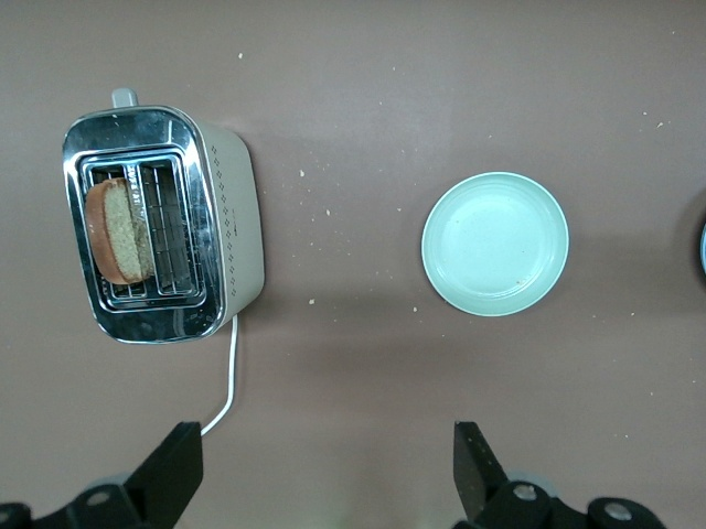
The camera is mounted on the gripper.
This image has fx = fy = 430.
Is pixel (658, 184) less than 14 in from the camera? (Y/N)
N.
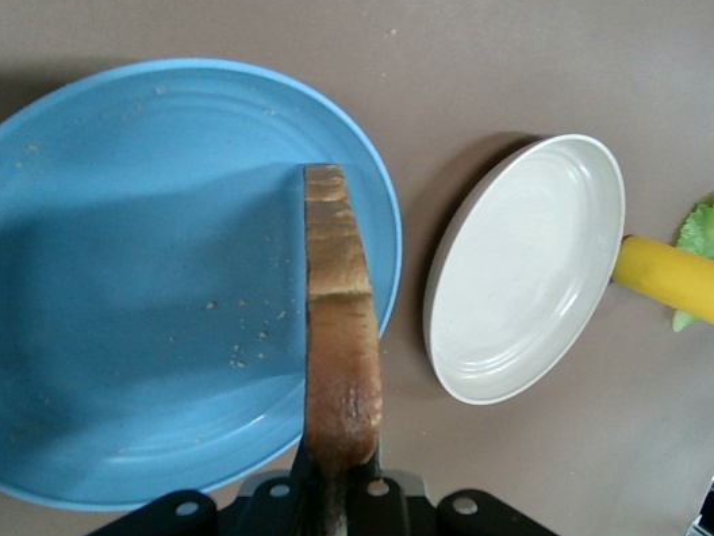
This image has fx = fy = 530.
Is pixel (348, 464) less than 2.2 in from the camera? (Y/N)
N.
